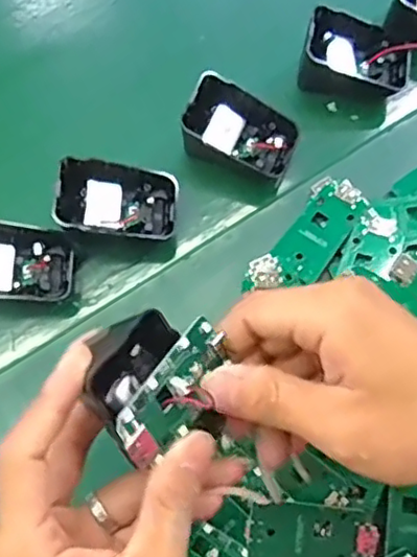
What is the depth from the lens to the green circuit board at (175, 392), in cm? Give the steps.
Edges: (222, 335), (125, 457)
Real span across the view: about 6.1 cm
Span in pixels = sqrt((222 - 125)^2 + (457 - 335)^2) = 156 px
Focal length: about 640 px
Distance from the camera = focal length * real span / span in pixels = 640 * 6.1 / 156 = 25.0 cm
